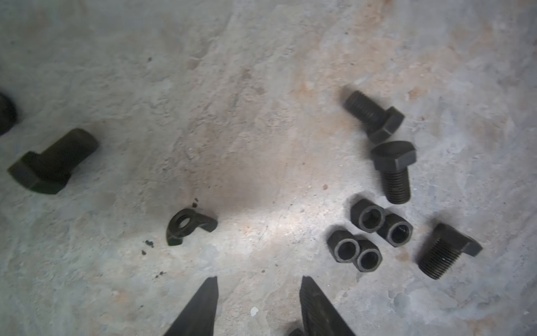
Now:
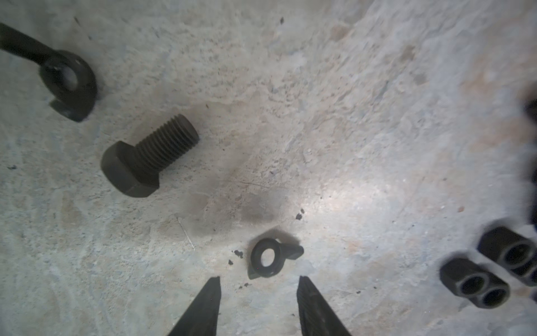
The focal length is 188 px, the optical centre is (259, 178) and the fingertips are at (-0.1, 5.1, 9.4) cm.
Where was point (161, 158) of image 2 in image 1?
[64, 161]
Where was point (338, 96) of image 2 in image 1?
[203, 107]
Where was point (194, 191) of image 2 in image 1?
[103, 190]
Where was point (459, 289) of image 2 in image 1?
[337, 256]
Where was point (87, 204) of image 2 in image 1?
[12, 209]
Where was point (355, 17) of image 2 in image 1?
[202, 53]
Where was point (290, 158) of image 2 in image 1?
[176, 157]
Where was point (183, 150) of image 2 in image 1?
[84, 154]
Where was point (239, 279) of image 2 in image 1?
[154, 269]
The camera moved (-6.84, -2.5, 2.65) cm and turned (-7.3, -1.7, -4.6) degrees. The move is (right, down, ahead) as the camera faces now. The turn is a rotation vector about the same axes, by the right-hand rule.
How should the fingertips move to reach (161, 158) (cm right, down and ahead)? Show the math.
Same point in image 1: (64, 161)
Lens distortion: small
Corrected for the turn = (64, 161) rotated by (7.3, 1.7, 4.6) degrees = (74, 122)
Shift in x = 74 - 161 = -87 px
Pixels from centre = 74 - 259 = -185 px
Depth = (focal length * move right - pixels from centre * move ahead) / shift = (188 * (-6.84) - (-185) * 2.65) / (-87) = (-1285.92 - (-490.25)) / (-87) = -795.67 / (-87) = 9.1 cm
Right of the camera = (x - centre x) * depth / focal length = (161 - 259) * 9.1 / 188 = -4.7 cm
Down from the camera = (y - centre y) * depth / focal length = (158 - 178) * 9.1 / 188 = -1.0 cm
From the fingertips = (right, down, depth) - fingertips = (-4.7, -1.0, 9.1) - (-0.1, 5.1, 9.4) = (-4.6, -6.1, -0.3) cm
Between the fingers? no
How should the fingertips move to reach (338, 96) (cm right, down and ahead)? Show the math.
Same point in image 1: (203, 107)
Lens distortion: small
Corrected for the turn = (203, 107) rotated by (7.3, 1.7, 4.6) degrees = (213, 74)
Shift in x = 213 - 338 = -125 px
Pixels from centre = 213 - 259 = -46 px
Depth = (focal length * move right - pixels from centre * move ahead) / shift = (188 * (-6.84) - (-46) * 2.65) / (-125) = (-1285.92 - (-121.9)) / (-125) = -1164.02 / (-125) = 9.3 cm
Right of the camera ~ 4.0 cm
Down from the camera ~ -3.8 cm
From the fingertips = (right, down, depth) - fingertips = (4.0, -3.8, 9.3) - (-0.1, 5.1, 9.4) = (4.1, -8.9, -0.1) cm
Between the fingers? no
